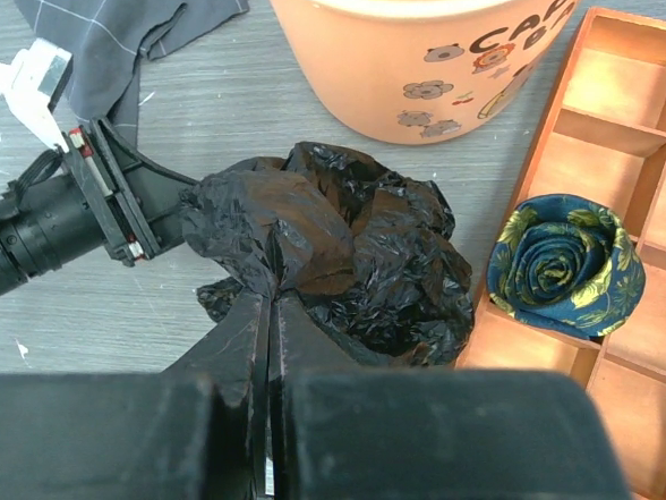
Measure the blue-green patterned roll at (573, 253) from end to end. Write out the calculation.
Actual size ≈ 9.2 cm
Edges: (549, 328), (590, 202)
Apparent size = √((590 − 549)² + (328 − 202)²) = 133 px
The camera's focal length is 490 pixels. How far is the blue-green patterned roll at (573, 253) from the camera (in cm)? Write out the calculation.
Depth = focal length × actual size ÷ apparent size = 490 × 9.2 ÷ 133 = 33.9 cm
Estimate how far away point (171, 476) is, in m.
0.03
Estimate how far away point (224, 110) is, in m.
0.50
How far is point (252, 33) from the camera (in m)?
0.51
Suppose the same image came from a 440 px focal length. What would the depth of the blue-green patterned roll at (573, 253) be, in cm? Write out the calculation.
Depth = focal length × actual size ÷ apparent size = 440 × 9.2 ÷ 133 = 30.4 cm
